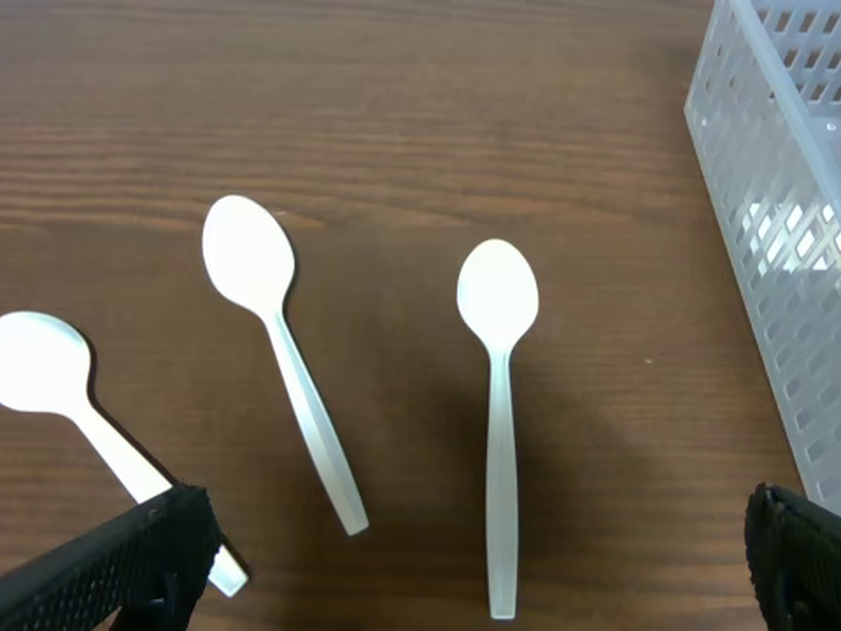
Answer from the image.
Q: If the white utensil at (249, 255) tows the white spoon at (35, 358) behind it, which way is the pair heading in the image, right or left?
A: right
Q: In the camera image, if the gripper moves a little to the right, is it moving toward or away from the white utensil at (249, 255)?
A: away from
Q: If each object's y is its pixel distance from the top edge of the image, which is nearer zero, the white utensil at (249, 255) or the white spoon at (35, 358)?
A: the white utensil
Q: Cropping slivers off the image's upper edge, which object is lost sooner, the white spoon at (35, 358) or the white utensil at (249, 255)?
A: the white utensil
